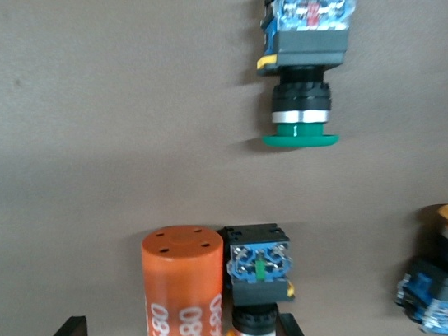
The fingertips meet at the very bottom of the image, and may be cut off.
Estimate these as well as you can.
Question: From the jaws, how far left or right is the orange cylinder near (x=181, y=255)? I need it in millimetres.
Answer: The arm's lateral step to align the jaws with the orange cylinder is 1 mm to the left.

Question: Quick one: in the hand's frame, is the orange cylinder up or down from the tool line, and how far? I need it in millimetres.
Answer: For the arm to point straight at the orange cylinder, its up/down shift in the gripper's own frame is 34 mm up.

